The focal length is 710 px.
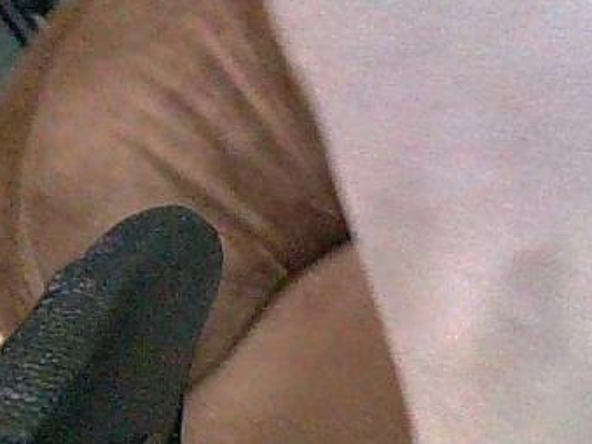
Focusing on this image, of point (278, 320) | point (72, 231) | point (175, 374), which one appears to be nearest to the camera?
point (175, 374)

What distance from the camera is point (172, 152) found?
637 millimetres

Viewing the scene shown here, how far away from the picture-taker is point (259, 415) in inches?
24.47

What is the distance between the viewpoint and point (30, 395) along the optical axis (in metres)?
0.065

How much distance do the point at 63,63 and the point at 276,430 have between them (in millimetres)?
358

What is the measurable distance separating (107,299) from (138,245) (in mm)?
13

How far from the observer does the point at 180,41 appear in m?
0.636

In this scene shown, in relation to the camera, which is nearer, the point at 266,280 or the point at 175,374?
the point at 175,374

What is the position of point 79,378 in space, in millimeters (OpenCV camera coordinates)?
(-19, 14, 67)

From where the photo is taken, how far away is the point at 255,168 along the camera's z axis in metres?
0.668

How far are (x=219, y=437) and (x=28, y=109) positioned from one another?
12.60 inches

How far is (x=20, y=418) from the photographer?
0.208 feet

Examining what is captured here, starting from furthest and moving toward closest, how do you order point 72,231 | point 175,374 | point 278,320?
point 278,320
point 72,231
point 175,374

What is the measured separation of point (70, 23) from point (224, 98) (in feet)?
0.483

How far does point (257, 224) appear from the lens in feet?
2.246

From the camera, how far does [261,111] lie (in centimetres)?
65.5

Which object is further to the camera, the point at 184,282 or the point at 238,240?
the point at 238,240

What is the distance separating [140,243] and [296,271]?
0.637 m

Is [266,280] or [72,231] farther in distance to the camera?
[266,280]

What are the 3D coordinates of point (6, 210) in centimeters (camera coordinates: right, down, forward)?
(-23.2, -1.0, 60.4)

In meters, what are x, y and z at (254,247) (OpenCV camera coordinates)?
(-0.038, 0.024, 0.691)

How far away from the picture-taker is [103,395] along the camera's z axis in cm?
7.0

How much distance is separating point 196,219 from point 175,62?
562mm
